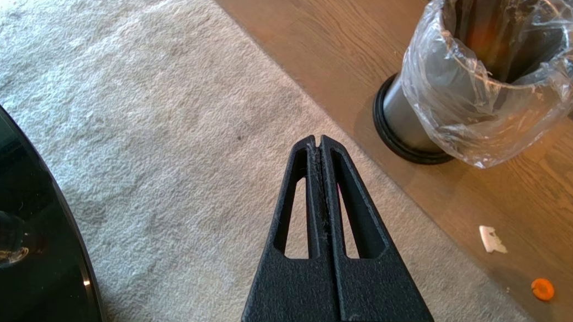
Say whether the grey rug seen at (x=165, y=101) is located less than 40 cm from the camera that shot this. (Y/N)
N
Say whether pixel (x=414, y=197) is located less than 100 cm from the camera that shot this. (Y/N)
Y
Say whether pixel (x=410, y=94) is located less than 100 cm from the camera that shot this. (Y/N)
Y
Say whether pixel (x=182, y=73) is located less than 200 cm from the camera that shot this. (Y/N)
Y
